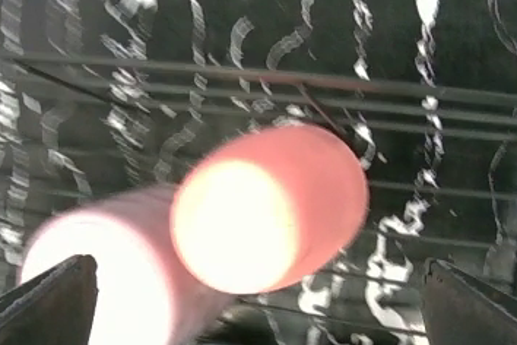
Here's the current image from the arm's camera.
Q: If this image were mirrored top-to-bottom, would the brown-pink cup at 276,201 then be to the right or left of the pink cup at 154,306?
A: right
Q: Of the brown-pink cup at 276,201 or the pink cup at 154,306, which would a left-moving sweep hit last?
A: the pink cup
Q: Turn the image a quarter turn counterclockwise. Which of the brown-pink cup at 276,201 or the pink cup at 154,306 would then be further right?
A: the pink cup
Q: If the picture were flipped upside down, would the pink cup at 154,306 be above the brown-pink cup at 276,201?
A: yes
